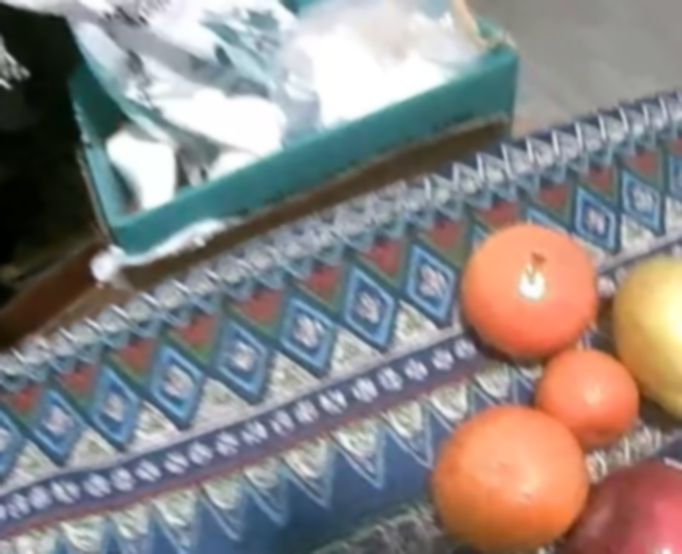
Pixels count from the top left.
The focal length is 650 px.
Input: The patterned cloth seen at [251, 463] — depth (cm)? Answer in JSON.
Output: {"value_cm": 30.2}
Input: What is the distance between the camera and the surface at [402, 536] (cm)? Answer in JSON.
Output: {"value_cm": 27.2}
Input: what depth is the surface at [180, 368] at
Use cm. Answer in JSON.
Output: {"value_cm": 33.2}
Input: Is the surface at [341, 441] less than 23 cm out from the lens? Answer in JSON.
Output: {"value": false}
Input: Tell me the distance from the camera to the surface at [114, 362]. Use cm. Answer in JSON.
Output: {"value_cm": 33.4}
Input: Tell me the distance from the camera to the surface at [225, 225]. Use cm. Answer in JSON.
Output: {"value_cm": 48.0}
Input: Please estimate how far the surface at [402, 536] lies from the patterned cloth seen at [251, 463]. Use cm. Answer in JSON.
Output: {"value_cm": 8.1}
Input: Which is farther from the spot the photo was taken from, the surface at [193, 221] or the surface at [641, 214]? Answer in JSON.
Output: {"value": "surface at [193, 221]"}
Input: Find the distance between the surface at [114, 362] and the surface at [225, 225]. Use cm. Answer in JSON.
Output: {"value_cm": 17.2}
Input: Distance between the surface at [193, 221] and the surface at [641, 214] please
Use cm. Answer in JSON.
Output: {"value_cm": 30.7}
